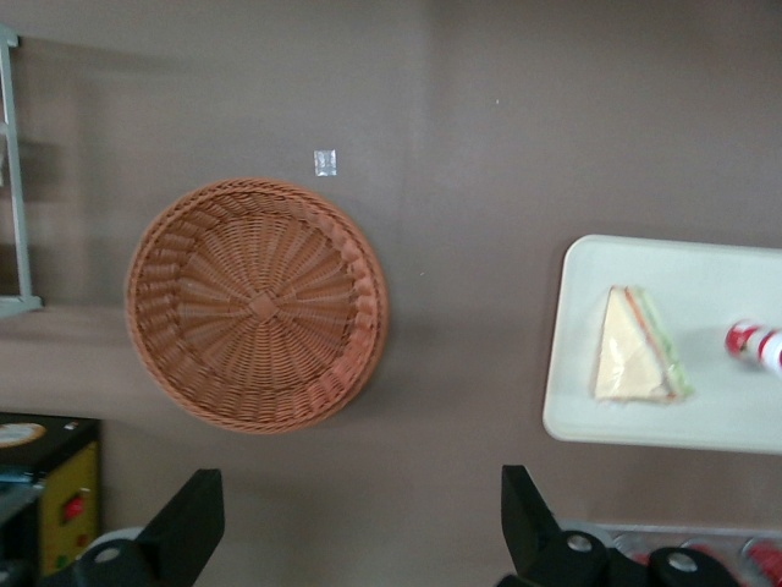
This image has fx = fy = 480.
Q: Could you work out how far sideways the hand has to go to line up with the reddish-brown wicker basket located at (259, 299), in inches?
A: About 5.9 in left, I think.
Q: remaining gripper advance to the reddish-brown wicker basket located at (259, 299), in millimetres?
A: That'd be 416 mm.
